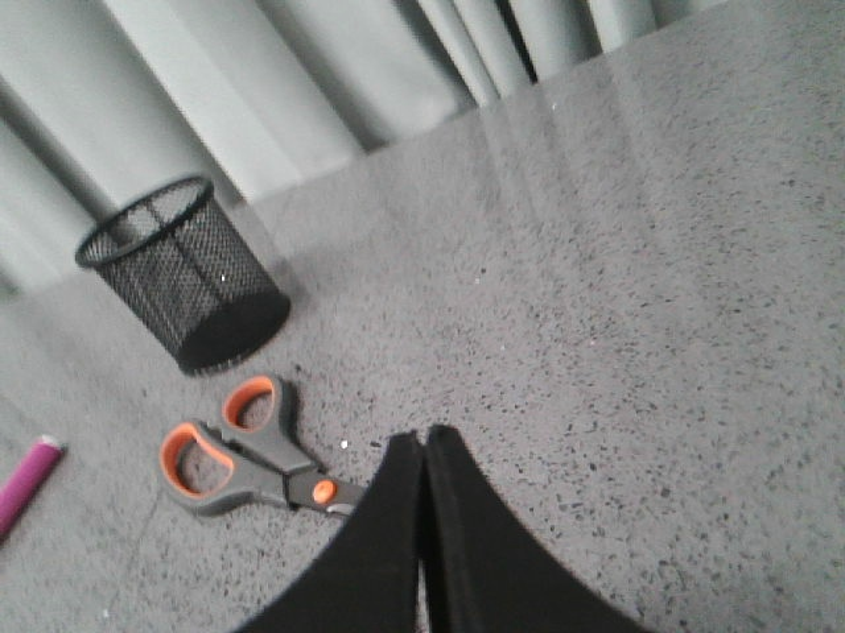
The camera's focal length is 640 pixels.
Is the scissors seen at (x=271, y=471) at a distance of less than 4 inches from the tips of the gripper fingers?
A. No
B. Yes
Answer:
A
